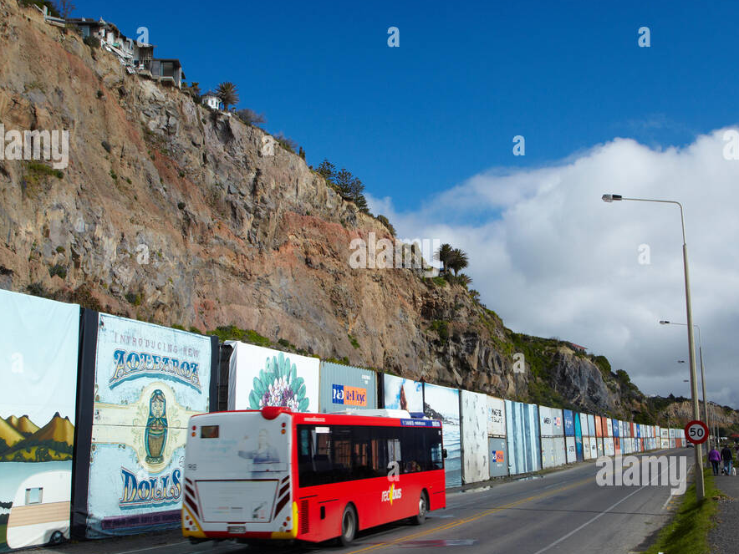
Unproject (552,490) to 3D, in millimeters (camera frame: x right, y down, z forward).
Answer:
(9168, 10696, 34911)

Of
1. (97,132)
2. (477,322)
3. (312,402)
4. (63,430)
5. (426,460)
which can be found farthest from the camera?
(477,322)

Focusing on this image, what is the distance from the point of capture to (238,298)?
43.5m

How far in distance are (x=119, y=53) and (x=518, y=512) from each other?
44.1m

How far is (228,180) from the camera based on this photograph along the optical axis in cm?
4773

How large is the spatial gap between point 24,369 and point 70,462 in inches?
108

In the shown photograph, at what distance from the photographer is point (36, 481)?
1676 centimetres

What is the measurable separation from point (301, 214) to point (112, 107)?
16.7 m

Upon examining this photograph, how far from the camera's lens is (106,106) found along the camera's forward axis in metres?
40.3

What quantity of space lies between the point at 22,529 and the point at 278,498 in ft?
21.6

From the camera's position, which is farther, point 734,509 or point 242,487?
point 734,509

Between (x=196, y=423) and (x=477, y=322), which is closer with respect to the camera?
(x=196, y=423)

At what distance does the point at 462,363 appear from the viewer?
68964 millimetres

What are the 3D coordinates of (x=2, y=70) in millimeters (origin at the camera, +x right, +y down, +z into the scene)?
(-16988, -9545, 33625)

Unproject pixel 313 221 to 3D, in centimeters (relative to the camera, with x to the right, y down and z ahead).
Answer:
(-429, -427, 5437)

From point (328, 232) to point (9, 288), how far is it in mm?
30142

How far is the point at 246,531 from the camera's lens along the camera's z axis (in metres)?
14.4

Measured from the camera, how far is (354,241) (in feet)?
194

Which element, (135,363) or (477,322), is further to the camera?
(477,322)

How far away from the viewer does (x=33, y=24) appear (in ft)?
122

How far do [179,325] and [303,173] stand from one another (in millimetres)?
21524

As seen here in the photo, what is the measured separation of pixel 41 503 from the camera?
16.9 meters

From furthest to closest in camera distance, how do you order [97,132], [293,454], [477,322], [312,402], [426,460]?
[477,322] > [97,132] > [312,402] > [426,460] > [293,454]
